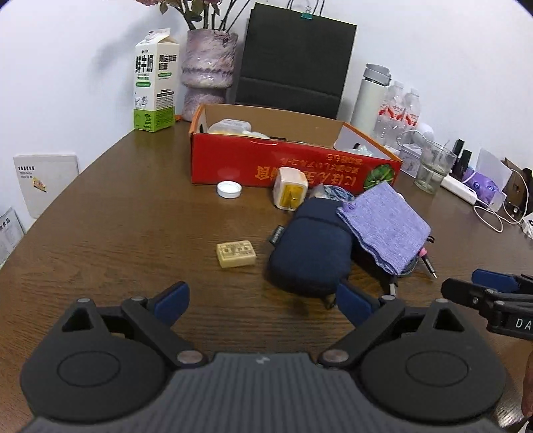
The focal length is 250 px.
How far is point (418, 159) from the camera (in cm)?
50.5
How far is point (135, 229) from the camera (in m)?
0.234
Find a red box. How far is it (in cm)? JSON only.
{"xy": [293, 167], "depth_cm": 32.5}
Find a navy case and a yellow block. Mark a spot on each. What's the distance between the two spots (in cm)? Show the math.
Navy case: pixel (311, 250), depth ≈ 20.2 cm
Yellow block: pixel (236, 254), depth ≈ 21.4 cm
Difference across the image ≈ 6.4 cm
Depth difference = 21.4 − 20.2 = 1.2 cm
Distance = √(difference across the image² + depth difference²) = √(6.4² + 1.2²) = 6.5 cm
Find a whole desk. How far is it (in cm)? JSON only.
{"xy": [133, 233], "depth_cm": 22.8}
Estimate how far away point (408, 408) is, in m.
0.035
